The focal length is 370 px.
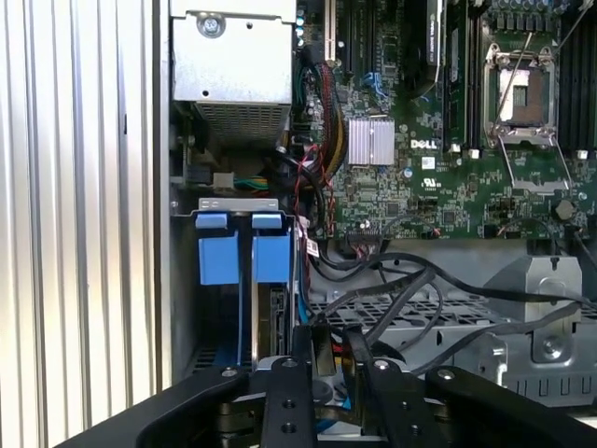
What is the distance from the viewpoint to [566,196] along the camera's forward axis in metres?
0.375

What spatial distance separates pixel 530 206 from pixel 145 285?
0.393m

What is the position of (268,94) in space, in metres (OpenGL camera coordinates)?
(-0.016, 0.072, -0.197)

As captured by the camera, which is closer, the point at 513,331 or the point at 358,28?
the point at 513,331

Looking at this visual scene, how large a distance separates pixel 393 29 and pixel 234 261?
28.2 centimetres

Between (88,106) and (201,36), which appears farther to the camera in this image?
(88,106)

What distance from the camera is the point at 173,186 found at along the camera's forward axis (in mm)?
201

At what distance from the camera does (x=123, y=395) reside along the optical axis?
35.3 centimetres

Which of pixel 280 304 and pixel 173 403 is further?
pixel 280 304

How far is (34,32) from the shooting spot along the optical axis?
33.3 cm

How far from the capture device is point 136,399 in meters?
0.353

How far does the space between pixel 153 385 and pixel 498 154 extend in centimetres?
41.1

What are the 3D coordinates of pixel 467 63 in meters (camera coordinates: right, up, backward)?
(0.162, 0.157, -0.348)

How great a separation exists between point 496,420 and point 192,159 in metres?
0.203

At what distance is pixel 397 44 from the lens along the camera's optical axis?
351 millimetres

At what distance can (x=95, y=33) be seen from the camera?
0.340m

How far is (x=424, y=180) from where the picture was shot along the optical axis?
1.177 feet

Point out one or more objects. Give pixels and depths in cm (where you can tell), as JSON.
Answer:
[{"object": "black wires", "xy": [401, 281]}, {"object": "disk", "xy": [277, 322], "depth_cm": 21.5}, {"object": "black wire connector", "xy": [324, 362]}, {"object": "perforated cage", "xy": [401, 322]}]
